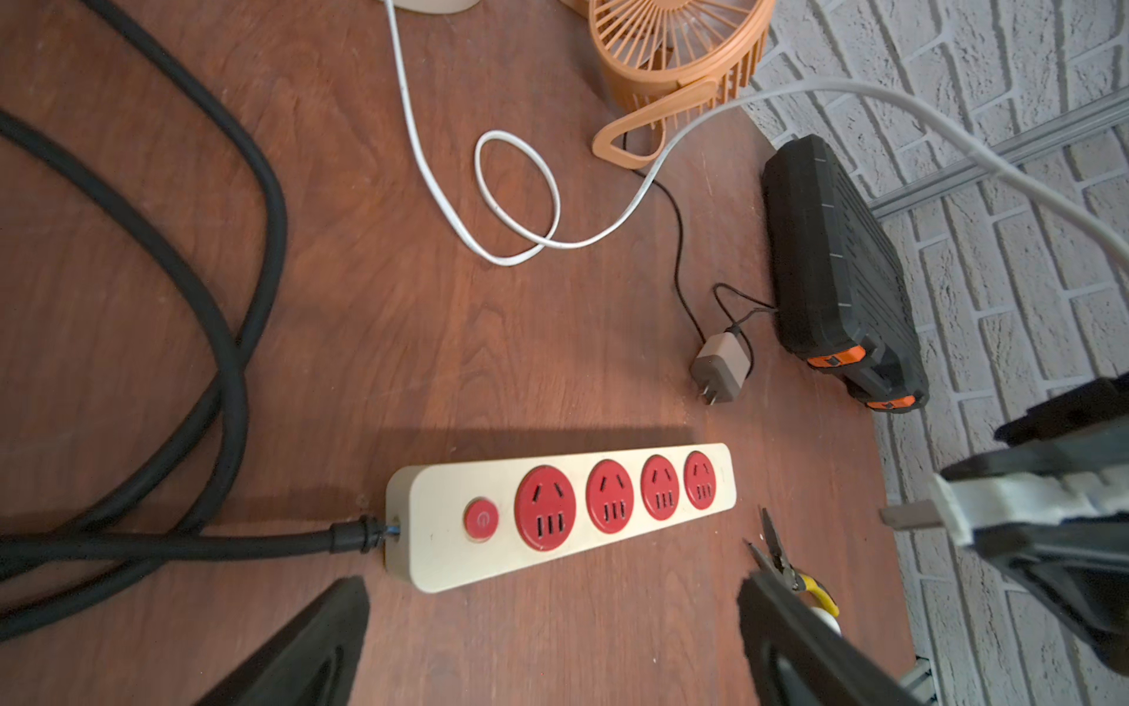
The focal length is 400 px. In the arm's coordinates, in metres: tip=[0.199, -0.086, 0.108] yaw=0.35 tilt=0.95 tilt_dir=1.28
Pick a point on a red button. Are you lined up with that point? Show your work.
Red button: pixel (481, 519)
Going straight down, the gripper lands at: (432, 542)
Gap right in the image ≈ 0.019 m
Gap up in the image ≈ 0.007 m
Image right, in the arm's axes = (cos(yaw), sin(yaw)) = (cos(0.35), sin(0.35)) = (0.939, 0.343)
Image up, in the arm's axes = (-sin(yaw), cos(yaw)) = (-0.343, 0.939)
Move = gap right * image right + gap up * image up = 0.019 * (0.939, 0.343) + 0.007 * (-0.343, 0.939) = (0.015, 0.013) m
Goal = tip + move = (0.199, -0.086) + (0.015, 0.013) = (0.214, -0.073) m
Length of the move = sqrt(0.015^2 + 0.013^2) = 0.01985 m
Lined up (within 0.02 m)? 0.01985 < 0.02, so yes
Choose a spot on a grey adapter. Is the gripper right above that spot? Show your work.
Grey adapter: pixel (721, 368)
Going straight down, the gripper lands at: (432, 542)
Gap right in the image ≈ 0.233 m
Gap up in the image ≈ 0.097 m
Image right, in the arm's axes = (cos(yaw), sin(yaw)) = (cos(0.35), sin(0.35)) = (0.939, 0.343)
Image up, in the arm's axes = (-sin(yaw), cos(yaw)) = (-0.343, 0.939)
Move = gap right * image right + gap up * image up = 0.233 * (0.939, 0.343) + 0.097 * (-0.343, 0.939) = (0.186, 0.171) m
Goal = tip + move = (0.199, -0.086) + (0.186, 0.171) = (0.385, 0.085) m
Length of the move = sqrt(0.186^2 + 0.171^2) = 0.253 m
Lined up (within 0.02 m)? 0.253 >= 0.02, so no
